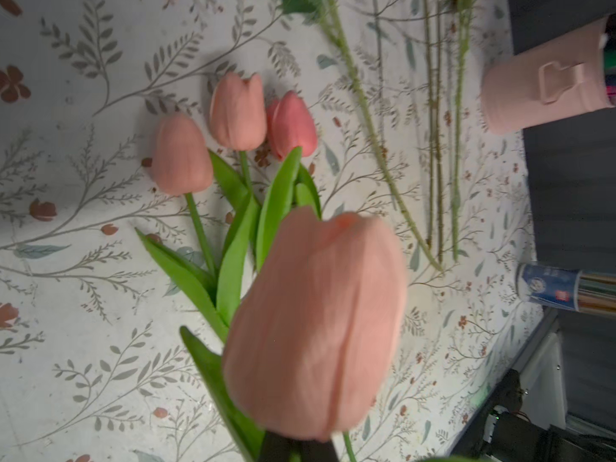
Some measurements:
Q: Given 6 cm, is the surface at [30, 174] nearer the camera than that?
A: No
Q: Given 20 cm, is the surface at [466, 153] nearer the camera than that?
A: No
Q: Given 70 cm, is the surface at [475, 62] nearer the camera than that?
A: Yes
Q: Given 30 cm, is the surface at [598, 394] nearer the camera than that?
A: No
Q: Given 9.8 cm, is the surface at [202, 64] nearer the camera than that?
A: No
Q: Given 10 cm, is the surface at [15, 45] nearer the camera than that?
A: No
